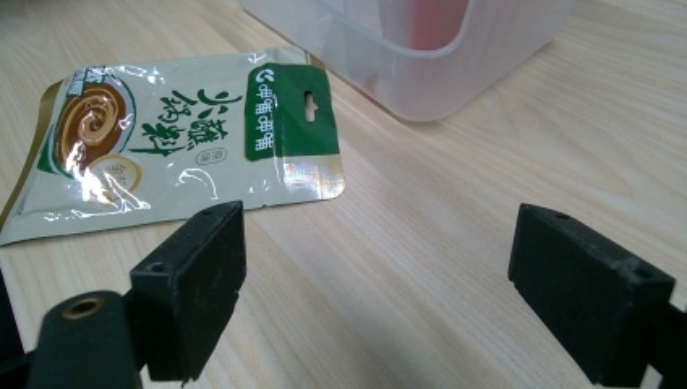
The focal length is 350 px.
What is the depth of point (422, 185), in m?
0.17
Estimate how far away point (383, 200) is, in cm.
16.9
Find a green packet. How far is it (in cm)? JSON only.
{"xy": [185, 136], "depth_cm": 19.6}
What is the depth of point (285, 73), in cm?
21.6
